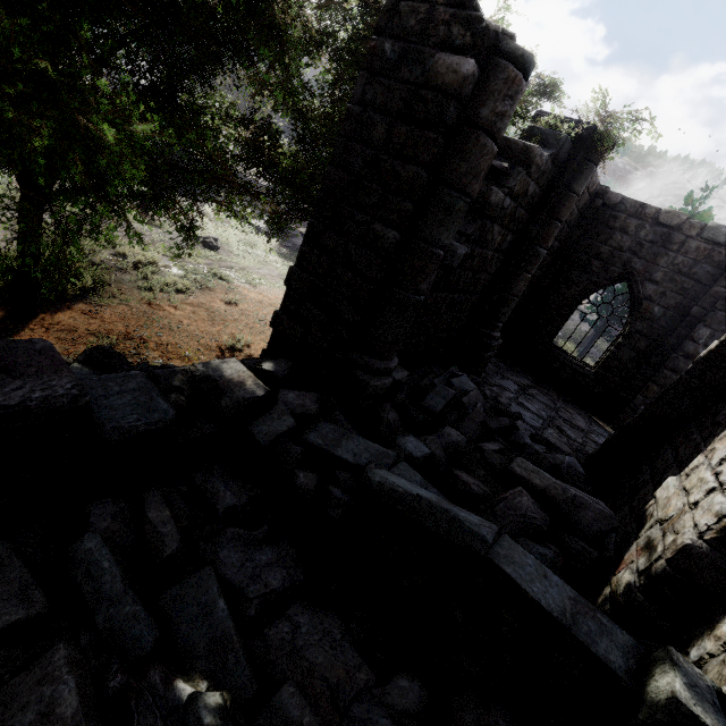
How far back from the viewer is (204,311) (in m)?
9.10

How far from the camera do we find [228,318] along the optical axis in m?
9.26

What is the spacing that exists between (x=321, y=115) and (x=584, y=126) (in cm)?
524

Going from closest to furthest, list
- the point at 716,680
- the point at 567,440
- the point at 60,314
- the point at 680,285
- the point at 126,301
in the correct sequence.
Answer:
the point at 716,680
the point at 60,314
the point at 126,301
the point at 567,440
the point at 680,285

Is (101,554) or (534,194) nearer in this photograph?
(101,554)

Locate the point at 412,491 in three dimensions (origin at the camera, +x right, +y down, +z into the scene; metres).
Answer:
(0.41, 1.06, 3.00)

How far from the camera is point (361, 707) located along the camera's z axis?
2.75 m

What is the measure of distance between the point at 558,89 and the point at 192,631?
11.5 metres

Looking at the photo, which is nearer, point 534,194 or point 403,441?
point 403,441

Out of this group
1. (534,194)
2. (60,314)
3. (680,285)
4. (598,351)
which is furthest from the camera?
(598,351)

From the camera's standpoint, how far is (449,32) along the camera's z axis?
3451 millimetres

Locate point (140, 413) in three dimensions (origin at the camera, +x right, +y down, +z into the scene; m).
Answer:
(-2.04, 0.46, 3.33)

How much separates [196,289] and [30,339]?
7602 mm

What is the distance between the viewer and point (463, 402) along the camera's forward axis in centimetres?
656

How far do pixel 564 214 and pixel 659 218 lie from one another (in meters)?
4.84

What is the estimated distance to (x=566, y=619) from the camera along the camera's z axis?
2.47 metres

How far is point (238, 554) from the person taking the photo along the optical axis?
11.1 ft

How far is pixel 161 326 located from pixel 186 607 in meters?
6.37

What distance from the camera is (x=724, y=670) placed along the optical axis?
233 centimetres

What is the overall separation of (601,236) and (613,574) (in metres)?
11.0

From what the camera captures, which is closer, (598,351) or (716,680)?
(716,680)

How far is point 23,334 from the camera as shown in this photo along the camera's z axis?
5781mm

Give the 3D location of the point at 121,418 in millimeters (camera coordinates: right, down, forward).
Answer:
(-2127, 485, 3203)
